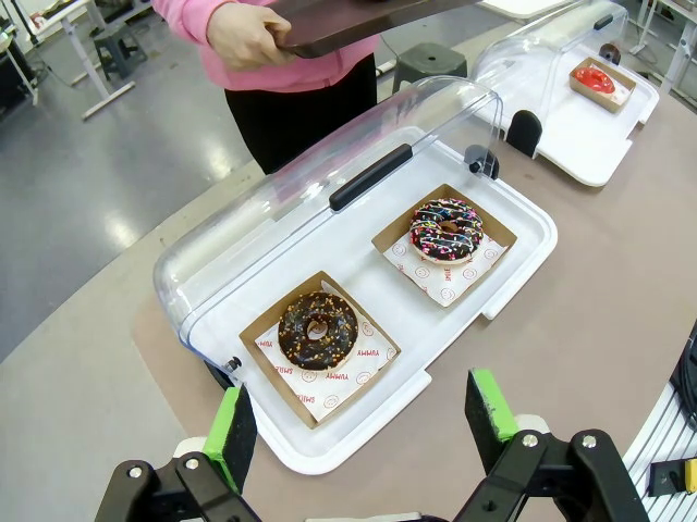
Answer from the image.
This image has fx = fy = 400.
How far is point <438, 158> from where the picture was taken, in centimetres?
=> 57.4 centimetres.
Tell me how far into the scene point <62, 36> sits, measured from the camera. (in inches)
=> 150.7 inches.
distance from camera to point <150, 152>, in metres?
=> 2.072 metres.
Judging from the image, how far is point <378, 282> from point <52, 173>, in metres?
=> 2.756 metres.
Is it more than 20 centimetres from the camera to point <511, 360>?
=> Yes.
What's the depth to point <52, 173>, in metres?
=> 2.147 metres.
